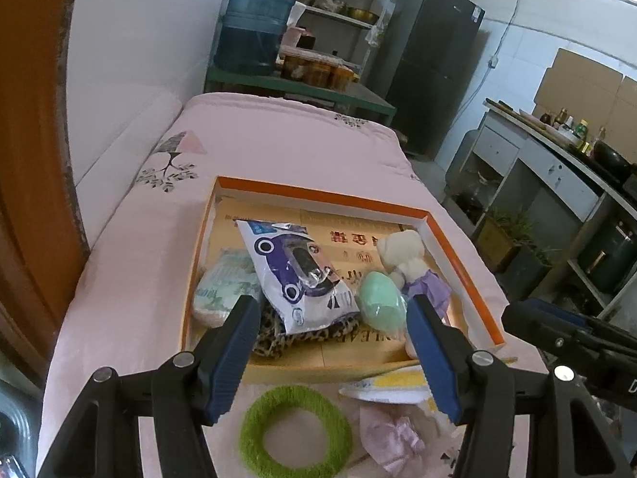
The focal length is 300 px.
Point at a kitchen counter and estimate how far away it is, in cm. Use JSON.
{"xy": [570, 161], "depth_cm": 91.8}
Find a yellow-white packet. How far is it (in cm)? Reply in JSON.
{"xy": [397, 386], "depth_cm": 16.0}
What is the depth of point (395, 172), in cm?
60.5
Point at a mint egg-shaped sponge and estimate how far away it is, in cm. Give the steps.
Pixel: (380, 304)
Edges: (362, 316), (399, 291)
Apparent size = sqrt((399 - 362)^2 + (316 - 291)^2) = 45 px
True size ≈ 3.8 cm
Depth = focal length * true size / apparent size = 300 * 3.8 / 45 = 25.3 cm
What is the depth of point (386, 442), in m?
0.155
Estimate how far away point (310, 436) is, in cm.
16.8
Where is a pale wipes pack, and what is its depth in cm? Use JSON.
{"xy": [223, 287], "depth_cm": 21.1}
